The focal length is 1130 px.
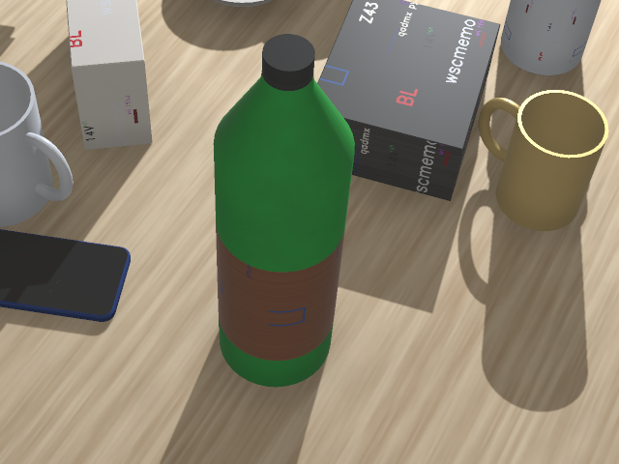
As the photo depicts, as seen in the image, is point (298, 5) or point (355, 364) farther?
point (298, 5)

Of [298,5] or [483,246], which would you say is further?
[298,5]

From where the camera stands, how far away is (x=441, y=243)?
3.119 ft

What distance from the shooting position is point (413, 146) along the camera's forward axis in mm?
937

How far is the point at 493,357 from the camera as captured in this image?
2.908ft

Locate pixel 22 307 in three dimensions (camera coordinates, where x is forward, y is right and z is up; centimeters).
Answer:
(88.6, -22.6, -6.0)

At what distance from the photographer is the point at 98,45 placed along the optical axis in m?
0.925

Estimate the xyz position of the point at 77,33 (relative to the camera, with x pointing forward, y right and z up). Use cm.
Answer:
(93.3, -19.2, 16.5)

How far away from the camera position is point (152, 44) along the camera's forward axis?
3.524 feet

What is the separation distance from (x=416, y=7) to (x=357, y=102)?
13.4cm

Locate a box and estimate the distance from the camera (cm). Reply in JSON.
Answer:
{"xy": [409, 90], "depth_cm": 95.9}

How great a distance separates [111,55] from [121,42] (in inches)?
0.68

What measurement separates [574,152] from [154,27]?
1.370 ft

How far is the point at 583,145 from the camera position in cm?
95.3

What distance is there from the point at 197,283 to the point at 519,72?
38.7 centimetres

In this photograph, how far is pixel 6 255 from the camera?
0.911m

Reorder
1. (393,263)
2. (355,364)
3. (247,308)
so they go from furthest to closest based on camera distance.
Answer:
1. (393,263)
2. (355,364)
3. (247,308)

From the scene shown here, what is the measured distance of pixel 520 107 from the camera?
0.915m
